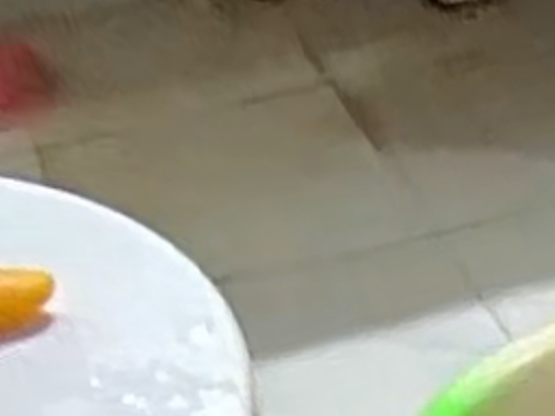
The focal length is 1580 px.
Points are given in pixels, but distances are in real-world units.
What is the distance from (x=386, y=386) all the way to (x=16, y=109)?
0.376 meters

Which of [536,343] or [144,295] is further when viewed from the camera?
[536,343]

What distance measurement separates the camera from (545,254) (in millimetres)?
1257

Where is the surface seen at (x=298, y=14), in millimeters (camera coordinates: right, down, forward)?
(19, -172, 1422)

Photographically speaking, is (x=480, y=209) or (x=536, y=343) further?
(x=480, y=209)

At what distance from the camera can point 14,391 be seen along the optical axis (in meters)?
0.485

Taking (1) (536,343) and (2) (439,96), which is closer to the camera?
(1) (536,343)

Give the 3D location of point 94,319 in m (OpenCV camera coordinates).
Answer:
(-0.059, 0.036, 0.511)

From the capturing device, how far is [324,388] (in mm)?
1149

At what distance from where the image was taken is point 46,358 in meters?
0.492

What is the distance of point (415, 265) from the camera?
4.054 ft

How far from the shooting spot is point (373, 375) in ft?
3.781

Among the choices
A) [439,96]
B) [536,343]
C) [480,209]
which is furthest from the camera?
[439,96]

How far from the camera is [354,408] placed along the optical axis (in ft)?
3.763

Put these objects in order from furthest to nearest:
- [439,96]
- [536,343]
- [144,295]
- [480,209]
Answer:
[439,96] > [480,209] > [536,343] > [144,295]

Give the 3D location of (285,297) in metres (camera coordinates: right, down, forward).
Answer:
(0.006, 0.068, 1.205)

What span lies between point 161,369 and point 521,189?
833mm

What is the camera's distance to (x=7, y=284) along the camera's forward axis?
50.7cm

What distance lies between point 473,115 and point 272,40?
0.641 feet

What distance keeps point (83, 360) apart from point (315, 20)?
0.951m

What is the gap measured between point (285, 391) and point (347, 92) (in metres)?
0.346

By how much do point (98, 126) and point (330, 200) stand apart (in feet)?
0.644

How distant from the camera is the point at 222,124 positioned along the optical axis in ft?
4.358
